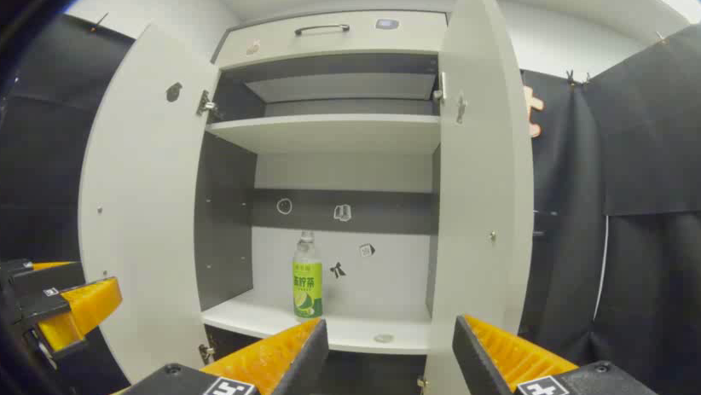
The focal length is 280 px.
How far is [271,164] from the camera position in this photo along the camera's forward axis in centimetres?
80.9

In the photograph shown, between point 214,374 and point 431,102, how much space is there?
2.676 feet

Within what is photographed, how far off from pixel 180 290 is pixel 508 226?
558mm

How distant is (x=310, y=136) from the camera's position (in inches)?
24.50

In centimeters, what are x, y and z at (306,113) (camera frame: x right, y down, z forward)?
(-13.3, -28.7, 80.4)

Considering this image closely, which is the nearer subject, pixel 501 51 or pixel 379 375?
pixel 501 51

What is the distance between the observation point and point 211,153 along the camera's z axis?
585 mm

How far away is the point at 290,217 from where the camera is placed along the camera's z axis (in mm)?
783

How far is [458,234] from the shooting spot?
31.4cm

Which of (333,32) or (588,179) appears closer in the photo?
(333,32)

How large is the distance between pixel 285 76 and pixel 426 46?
1.139 ft

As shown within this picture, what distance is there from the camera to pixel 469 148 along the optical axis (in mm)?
285

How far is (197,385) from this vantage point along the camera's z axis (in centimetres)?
6.2

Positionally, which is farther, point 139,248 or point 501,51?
point 139,248

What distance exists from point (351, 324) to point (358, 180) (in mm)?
417

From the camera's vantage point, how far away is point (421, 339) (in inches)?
18.44

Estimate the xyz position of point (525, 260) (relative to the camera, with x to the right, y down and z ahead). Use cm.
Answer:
(11.7, 4.4, 15.8)

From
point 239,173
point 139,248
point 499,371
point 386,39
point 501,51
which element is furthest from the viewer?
point 239,173

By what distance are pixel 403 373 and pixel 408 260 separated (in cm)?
34.8

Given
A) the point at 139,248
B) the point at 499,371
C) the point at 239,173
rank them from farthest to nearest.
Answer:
the point at 239,173 → the point at 139,248 → the point at 499,371

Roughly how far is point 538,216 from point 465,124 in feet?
2.42

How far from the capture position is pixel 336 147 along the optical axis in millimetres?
710

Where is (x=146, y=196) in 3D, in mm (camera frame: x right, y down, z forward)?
(-348, -18, 385)
